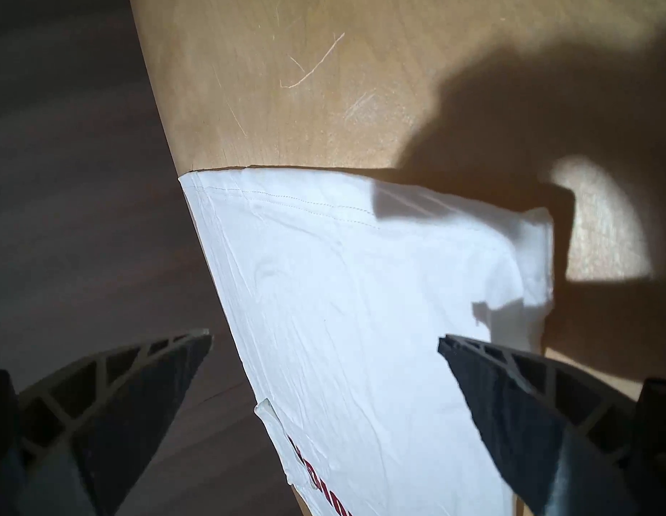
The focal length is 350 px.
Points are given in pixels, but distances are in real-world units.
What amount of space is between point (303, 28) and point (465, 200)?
0.112 meters

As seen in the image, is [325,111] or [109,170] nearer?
[325,111]

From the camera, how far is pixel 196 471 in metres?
1.215

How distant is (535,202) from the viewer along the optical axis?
0.099 m

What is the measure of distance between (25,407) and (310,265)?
0.188 meters

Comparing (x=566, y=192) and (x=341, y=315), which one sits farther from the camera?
(x=341, y=315)

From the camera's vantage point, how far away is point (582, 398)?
0.068m

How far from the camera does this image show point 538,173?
9.4 cm

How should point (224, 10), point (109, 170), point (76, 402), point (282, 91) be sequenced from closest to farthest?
point (76, 402), point (282, 91), point (224, 10), point (109, 170)

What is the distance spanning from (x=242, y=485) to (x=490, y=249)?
5.199 ft

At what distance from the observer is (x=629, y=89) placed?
67 millimetres

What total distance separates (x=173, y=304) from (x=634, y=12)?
44.77 inches

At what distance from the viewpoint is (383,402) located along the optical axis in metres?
0.224

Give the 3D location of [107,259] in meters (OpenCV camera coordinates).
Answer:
(-0.620, 0.008, 0.909)

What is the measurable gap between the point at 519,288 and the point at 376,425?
17.6cm

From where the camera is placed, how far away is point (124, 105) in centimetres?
84.7

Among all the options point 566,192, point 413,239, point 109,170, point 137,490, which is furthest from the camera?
point 137,490

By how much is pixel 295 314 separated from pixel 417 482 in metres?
0.152

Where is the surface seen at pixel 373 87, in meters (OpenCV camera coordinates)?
(0.016, -0.067, 0.133)

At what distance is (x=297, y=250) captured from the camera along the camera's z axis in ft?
0.804

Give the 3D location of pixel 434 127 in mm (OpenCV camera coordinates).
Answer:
(35, -45, 117)

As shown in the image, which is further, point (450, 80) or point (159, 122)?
point (159, 122)

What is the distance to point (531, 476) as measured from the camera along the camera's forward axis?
0.069 meters
